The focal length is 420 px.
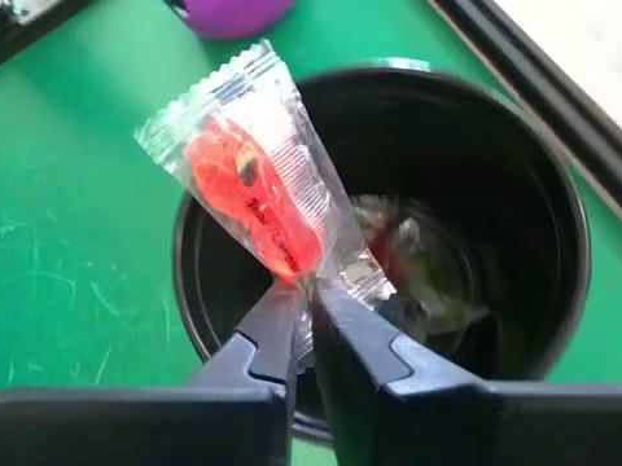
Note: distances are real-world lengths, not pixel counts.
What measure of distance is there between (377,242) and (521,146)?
100 millimetres

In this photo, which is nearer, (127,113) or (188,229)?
(188,229)

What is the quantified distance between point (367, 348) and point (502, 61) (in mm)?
277

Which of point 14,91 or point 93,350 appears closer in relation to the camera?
point 93,350

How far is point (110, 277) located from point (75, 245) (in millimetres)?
48

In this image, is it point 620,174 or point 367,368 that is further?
point 620,174

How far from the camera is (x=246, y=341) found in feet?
0.233

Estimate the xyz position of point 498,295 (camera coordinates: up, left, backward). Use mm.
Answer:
(-30, -90, -212)

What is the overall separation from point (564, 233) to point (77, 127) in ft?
1.247

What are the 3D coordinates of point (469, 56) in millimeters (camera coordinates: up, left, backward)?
(122, -109, -301)

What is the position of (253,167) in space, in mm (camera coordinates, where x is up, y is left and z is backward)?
(16, 14, -102)

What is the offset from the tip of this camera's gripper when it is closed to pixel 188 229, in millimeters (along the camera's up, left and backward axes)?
(19, 53, -66)

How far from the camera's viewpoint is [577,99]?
259 mm

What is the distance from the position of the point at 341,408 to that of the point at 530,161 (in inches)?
4.84

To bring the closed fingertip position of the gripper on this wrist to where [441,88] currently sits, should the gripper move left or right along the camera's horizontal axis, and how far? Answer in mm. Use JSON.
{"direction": "right", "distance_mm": 51}

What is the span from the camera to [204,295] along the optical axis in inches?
6.87

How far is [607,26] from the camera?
282mm

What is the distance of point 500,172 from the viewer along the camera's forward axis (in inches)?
7.15

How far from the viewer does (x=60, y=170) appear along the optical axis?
1.158 feet

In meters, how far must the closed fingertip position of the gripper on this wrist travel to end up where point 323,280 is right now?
0.009

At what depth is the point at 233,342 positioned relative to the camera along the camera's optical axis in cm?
7.0

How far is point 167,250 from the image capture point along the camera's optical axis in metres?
0.304

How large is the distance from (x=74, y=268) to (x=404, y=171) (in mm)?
258

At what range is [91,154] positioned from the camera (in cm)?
35.0

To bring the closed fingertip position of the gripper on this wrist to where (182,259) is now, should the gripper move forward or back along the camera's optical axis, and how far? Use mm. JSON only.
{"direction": "forward", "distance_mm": 59}

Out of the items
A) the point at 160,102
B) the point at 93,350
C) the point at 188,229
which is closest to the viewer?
the point at 188,229

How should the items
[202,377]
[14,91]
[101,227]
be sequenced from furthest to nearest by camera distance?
[14,91], [101,227], [202,377]
